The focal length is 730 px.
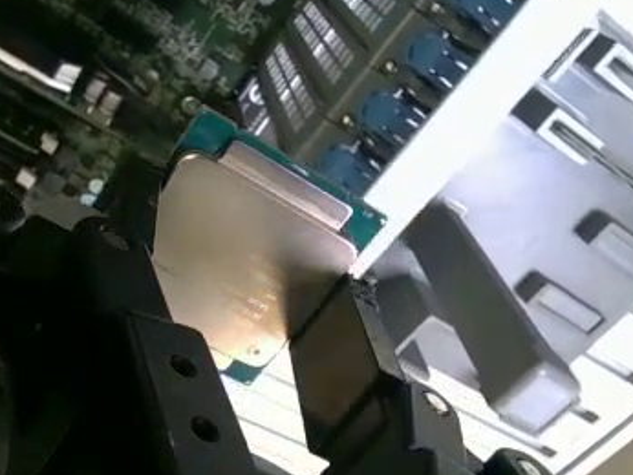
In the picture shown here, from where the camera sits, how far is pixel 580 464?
1.810ft

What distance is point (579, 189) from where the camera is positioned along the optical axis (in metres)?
0.417

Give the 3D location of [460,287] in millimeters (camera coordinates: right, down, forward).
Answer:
(67, 25, 358)

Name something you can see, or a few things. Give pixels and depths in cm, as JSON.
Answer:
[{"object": "cpu", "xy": [246, 271], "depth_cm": 15.1}]

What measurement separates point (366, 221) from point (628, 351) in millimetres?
409

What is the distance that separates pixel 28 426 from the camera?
3.65 inches

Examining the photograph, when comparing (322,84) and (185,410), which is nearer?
(185,410)

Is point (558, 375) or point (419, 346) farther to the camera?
point (419, 346)

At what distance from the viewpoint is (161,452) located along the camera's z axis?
0.070 meters

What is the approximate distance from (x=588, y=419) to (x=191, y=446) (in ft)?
1.679

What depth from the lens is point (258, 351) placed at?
15.8 cm

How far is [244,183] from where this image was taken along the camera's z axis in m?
0.138

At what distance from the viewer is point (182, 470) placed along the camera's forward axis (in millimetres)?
68

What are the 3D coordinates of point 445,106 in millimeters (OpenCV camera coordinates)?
(32, -33, 190)

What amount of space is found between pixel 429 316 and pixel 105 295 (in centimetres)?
31.0

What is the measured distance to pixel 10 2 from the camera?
29.5 centimetres

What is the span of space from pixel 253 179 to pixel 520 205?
0.303 meters

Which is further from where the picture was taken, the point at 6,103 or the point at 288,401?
the point at 288,401
